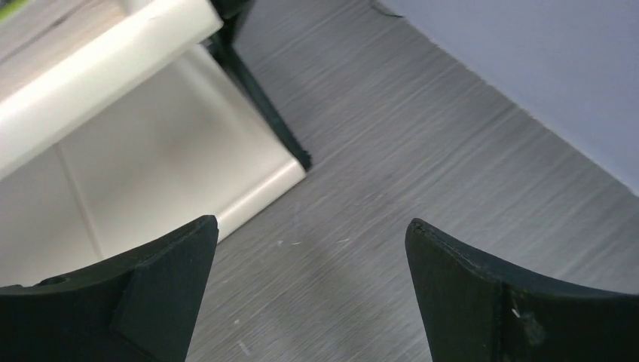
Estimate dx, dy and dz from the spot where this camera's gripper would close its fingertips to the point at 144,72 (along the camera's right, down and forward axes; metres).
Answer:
(-0.085, -0.076, 0.016)

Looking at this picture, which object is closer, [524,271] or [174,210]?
[524,271]

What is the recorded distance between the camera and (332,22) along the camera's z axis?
0.45 meters

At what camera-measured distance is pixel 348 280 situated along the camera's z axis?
312 mm

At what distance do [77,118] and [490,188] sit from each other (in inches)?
13.24

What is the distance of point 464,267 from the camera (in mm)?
91

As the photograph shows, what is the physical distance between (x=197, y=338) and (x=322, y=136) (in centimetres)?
24.9

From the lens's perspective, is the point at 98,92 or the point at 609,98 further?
the point at 609,98

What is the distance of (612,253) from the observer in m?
0.28

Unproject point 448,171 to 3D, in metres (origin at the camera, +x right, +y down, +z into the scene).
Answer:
(0.137, -0.014, 0.336)

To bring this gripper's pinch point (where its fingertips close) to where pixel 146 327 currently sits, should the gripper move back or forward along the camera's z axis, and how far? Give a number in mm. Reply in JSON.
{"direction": "back", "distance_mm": 60}

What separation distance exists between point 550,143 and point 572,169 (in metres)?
0.03

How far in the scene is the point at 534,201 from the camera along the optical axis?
12.18 inches

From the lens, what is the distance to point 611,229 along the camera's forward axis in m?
0.29

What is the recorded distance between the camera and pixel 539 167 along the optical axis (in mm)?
321

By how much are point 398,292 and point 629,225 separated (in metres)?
0.21

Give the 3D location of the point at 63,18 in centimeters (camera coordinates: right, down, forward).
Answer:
(-11.3, -7.5, 14.5)

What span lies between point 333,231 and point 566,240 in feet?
0.70

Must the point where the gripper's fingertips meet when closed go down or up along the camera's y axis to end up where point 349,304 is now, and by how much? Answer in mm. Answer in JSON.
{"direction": "down", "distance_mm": 93}

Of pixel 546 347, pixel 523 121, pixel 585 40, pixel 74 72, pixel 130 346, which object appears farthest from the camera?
pixel 523 121

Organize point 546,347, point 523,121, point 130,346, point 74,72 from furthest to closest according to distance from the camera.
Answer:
point 523,121, point 74,72, point 130,346, point 546,347

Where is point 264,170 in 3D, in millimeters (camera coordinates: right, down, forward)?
(-54, -16, 344)

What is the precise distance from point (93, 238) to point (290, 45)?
0.34 meters

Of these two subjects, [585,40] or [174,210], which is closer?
[585,40]

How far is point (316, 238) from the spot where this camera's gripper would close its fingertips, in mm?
188

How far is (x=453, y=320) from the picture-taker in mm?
99

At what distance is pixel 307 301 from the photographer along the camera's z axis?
1.023 ft
